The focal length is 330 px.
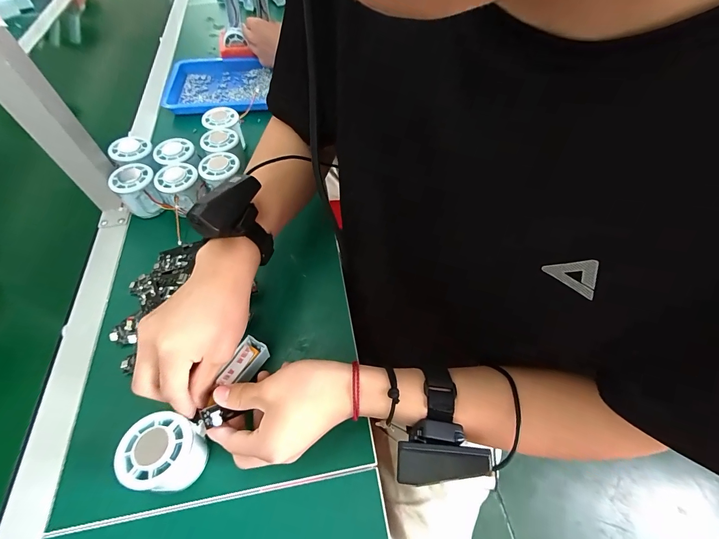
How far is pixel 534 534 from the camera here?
0.872 m

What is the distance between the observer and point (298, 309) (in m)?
0.414

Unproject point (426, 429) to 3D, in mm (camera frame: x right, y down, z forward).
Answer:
(52, 125, 255)

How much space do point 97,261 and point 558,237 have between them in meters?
0.549

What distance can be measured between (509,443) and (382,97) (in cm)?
29.1

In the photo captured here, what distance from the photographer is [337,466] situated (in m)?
0.320

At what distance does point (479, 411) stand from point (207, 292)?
0.840 ft

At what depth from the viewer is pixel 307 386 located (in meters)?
0.274

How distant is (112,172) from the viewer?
0.470 metres

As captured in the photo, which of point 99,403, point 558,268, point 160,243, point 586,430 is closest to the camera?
point 558,268

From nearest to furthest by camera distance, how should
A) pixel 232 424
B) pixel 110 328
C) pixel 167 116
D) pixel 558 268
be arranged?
pixel 558 268, pixel 232 424, pixel 110 328, pixel 167 116

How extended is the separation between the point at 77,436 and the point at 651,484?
1.395 m

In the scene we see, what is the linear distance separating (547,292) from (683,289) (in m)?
0.083

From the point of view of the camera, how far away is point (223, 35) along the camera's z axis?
0.716 m

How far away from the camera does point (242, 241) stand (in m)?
0.319

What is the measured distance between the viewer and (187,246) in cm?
45.4

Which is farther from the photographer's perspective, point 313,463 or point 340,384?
point 313,463

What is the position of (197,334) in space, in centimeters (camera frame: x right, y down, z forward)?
(-13.6, 5.5, 27.6)

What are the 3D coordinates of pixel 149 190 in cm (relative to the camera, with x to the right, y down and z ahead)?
(-29.4, -11.0, 46.0)

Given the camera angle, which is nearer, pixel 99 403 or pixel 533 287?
pixel 533 287

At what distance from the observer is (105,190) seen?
47.3 centimetres

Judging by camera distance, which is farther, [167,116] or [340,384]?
[167,116]

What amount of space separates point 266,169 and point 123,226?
29.2 cm
